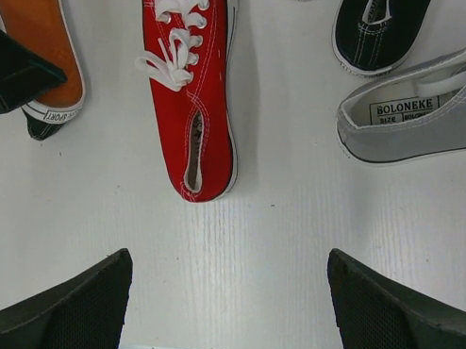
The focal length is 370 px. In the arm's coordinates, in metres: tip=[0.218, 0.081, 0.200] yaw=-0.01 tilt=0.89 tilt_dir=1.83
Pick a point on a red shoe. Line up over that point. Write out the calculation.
Red shoe: pixel (189, 9)
Where the gripper would land: (296, 223)
Gap right in the image ≈ -0.080 m
Gap up in the image ≈ 0.178 m
Image right, in the arm's axes = (cos(yaw), sin(yaw)) = (cos(-0.01), sin(-0.01)) = (1.000, -0.010)
Image up, in the arm's axes = (-sin(yaw), cos(yaw)) = (0.010, 1.000)
Move = gap right · image right + gap up · image up = -0.080 · (1.000, -0.010) + 0.178 · (0.010, 1.000) = (-0.078, 0.179) m
Target = tip + move = (0.218, 0.081) + (-0.078, 0.179) = (0.140, 0.260) m
Length of the move = √((-0.078)² + 0.179²) = 0.195 m
Already lined up (within 0.02 m)? 0.195 ≥ 0.02, so no
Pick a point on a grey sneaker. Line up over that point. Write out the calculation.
Grey sneaker: pixel (465, 99)
Where the gripper would land: (296, 223)
Gap right in the image ≈ 0.116 m
Gap up in the image ≈ 0.085 m
Image right, in the arm's axes = (cos(yaw), sin(yaw)) = (cos(-0.01), sin(-0.01)) = (1.000, -0.010)
Image up, in the arm's axes = (-sin(yaw), cos(yaw)) = (0.010, 1.000)
Move = gap right · image right + gap up · image up = 0.116 · (1.000, -0.010) + 0.085 · (0.010, 1.000) = (0.117, 0.084) m
Target = tip + move = (0.218, 0.081) + (0.117, 0.084) = (0.335, 0.165) m
Length of the move = √(0.117² + 0.084²) = 0.144 m
Already lined up (within 0.02 m)? 0.144 ≥ 0.02, so no
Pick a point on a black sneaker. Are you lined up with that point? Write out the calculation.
Black sneaker: pixel (383, 8)
Where the gripper would land: (296, 223)
Gap right in the image ≈ 0.068 m
Gap up in the image ≈ 0.149 m
Image right, in the arm's axes = (cos(yaw), sin(yaw)) = (cos(-0.01), sin(-0.01)) = (1.000, -0.010)
Image up, in the arm's axes = (-sin(yaw), cos(yaw)) = (0.010, 1.000)
Move = gap right · image right + gap up · image up = 0.068 · (1.000, -0.010) + 0.149 · (0.010, 1.000) = (0.069, 0.148) m
Target = tip + move = (0.218, 0.081) + (0.069, 0.148) = (0.287, 0.229) m
Length of the move = √(0.069² + 0.148²) = 0.163 m
Lined up (within 0.02 m)? 0.163 ≥ 0.02, so no
